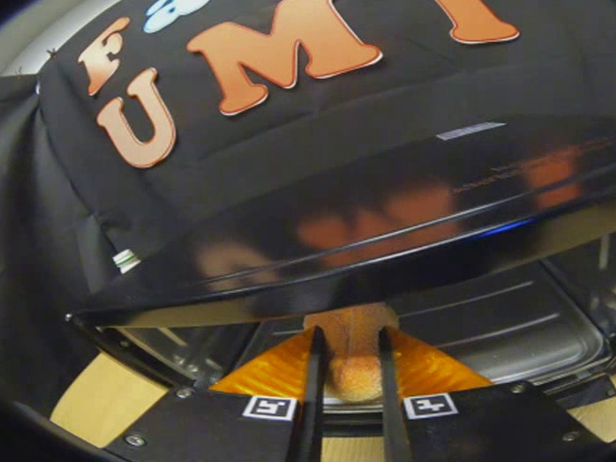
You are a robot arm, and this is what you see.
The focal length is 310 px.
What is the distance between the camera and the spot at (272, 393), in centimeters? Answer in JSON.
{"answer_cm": 8.7}
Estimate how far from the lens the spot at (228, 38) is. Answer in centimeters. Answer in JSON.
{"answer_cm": 55.6}
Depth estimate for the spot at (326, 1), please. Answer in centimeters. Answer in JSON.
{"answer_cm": 46.6}
